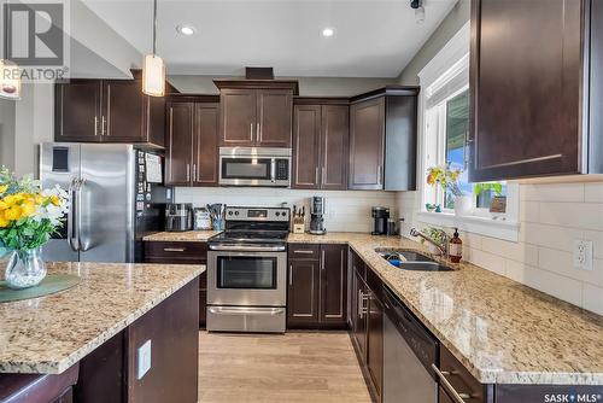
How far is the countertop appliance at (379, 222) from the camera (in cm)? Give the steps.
Opposite edges: (380, 206), (380, 235)
Physical size ≈ 31.3 cm
Size in pixels = 235 - 206 = 29 px
Focal length ≈ 320 px
Distance = focal length × physical size / size in pixels = 320 × 31.3 / 29 = 345.4 cm
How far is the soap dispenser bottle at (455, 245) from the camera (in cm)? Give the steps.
Opposite edges: (455, 227), (455, 263)
Physical size ≈ 22.3 cm
Size in pixels = 263 - 227 = 36 px
Distance = focal length × physical size / size in pixels = 320 × 22.3 / 36 = 198.2 cm
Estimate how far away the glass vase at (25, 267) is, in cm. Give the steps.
Opposite edges: (5, 269), (46, 269)
Physical size ≈ 16.6 cm
Size in pixels = 46 - 5 = 41 px
Distance = focal length × physical size / size in pixels = 320 × 16.6 / 41 = 129.6 cm
